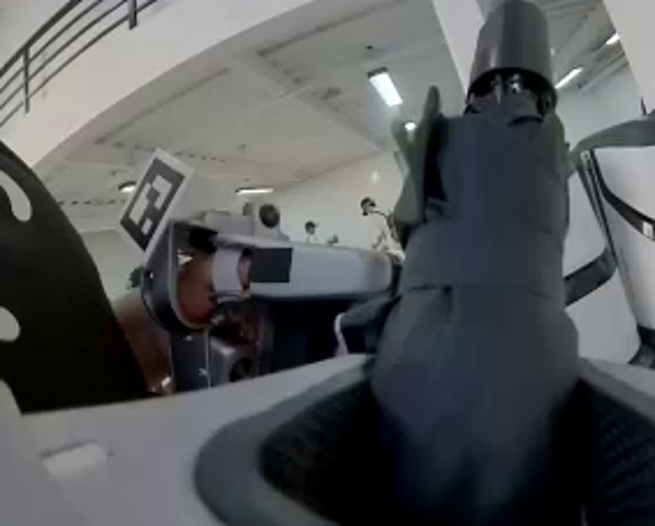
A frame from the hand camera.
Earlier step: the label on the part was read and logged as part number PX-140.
Input: Given 13 cm, is pixel (x=443, y=295) nearer the camera than that? Return JSON.
Output: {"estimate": true}
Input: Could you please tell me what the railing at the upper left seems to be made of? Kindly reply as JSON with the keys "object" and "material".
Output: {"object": "railing", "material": "metal"}
Input: Estimate how far from the lens the spot seen at (x=477, y=269) is. Measure in centimeters. Return JSON.
Output: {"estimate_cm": 8.8}
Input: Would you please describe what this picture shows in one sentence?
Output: A close-up view from a robot-mounted or hand-held camera shows a dark grey, sleeve-like shape in front of some mechanical equipment, inside a bright white room with ceiling lights and a railing at the upper left.
Input: Not the pixel distance, the real one: how far is pixel (x=297, y=66) from the spot seen at (x=477, y=269), in centimeters? Return JSON.
Output: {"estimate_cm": 358.8}
Input: Where along the depth axis is pixel (x=297, y=66), counting from the camera, in centimeters? Return JSON.
Output: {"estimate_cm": 314.7}
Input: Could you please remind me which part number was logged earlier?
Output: Part number PX-140.
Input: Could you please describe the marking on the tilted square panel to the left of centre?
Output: It has a blocky black-and-white pattern with a white border, like a fiducial marker.
